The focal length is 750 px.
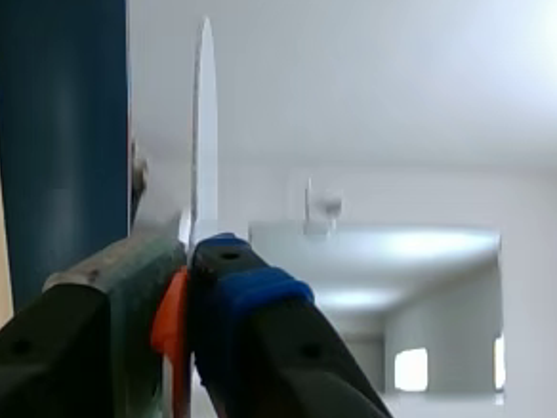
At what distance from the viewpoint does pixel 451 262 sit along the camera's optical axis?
287.6 cm

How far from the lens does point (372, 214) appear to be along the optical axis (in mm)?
2768

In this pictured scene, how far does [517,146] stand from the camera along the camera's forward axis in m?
2.527

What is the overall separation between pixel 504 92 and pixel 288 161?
85.9cm

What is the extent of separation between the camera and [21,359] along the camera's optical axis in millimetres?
85

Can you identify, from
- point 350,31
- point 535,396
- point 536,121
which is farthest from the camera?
point 535,396

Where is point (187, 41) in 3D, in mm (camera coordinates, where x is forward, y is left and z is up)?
(1894, 229, 420)

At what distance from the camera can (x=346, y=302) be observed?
3085 millimetres

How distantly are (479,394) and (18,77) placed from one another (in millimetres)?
2537

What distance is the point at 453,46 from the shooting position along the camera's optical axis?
190.1cm

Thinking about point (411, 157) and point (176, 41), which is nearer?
point (176, 41)

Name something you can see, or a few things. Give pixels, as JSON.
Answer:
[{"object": "disc", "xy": [203, 138]}]

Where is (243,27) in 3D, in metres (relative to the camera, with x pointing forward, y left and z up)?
(1.838, 0.087, 0.439)

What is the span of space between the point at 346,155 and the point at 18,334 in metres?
2.599

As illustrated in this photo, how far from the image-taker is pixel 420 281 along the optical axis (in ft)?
9.735

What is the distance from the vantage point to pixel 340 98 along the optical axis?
2.218m

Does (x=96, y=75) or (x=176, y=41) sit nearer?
(x=96, y=75)

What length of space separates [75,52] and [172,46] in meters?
1.406
